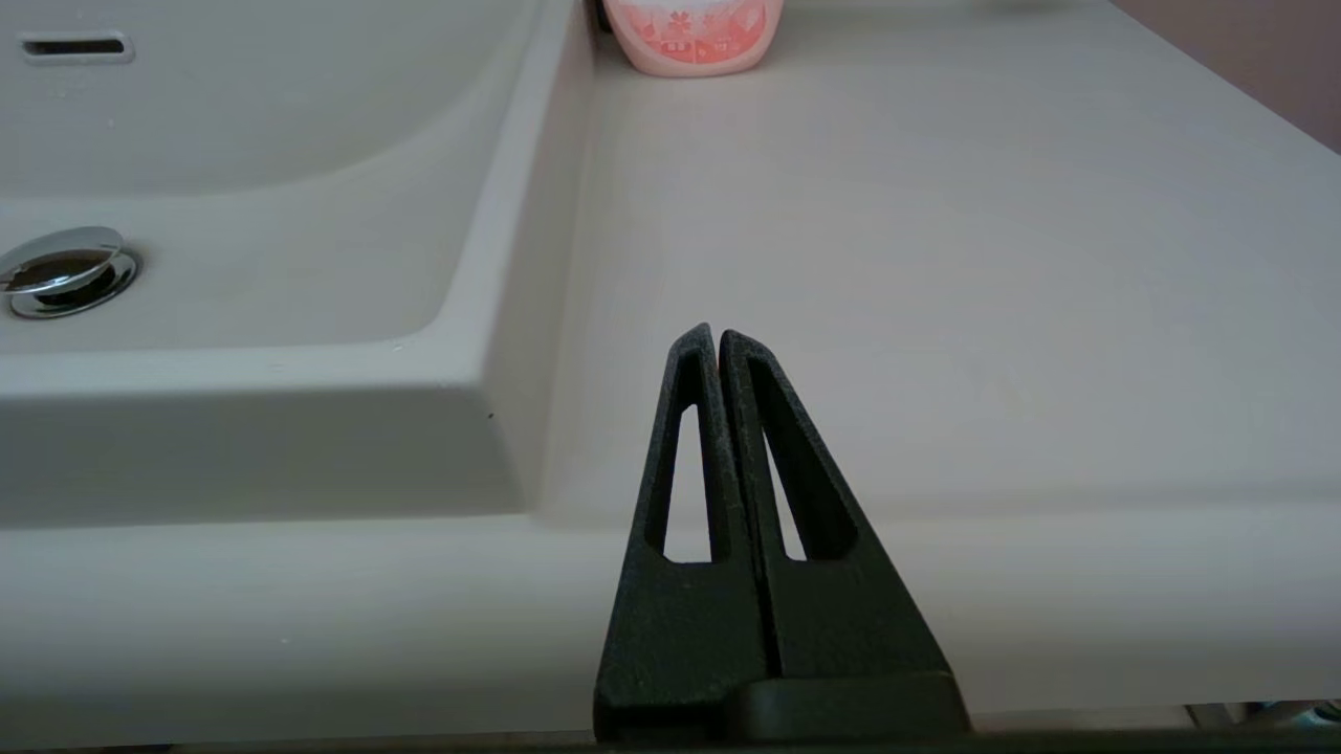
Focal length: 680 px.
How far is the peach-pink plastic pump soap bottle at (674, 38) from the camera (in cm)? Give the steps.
Physical span ≈ 9.0 cm
Edge pixels: (616, 38), (772, 38)
Span in pixels = 772 − 616 = 156 px
Distance = focal length × physical span / span in pixels = 680 × 9.0 / 156 = 39.2 cm
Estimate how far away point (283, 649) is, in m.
0.173
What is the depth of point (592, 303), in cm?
26.8
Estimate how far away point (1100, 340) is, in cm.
24.7
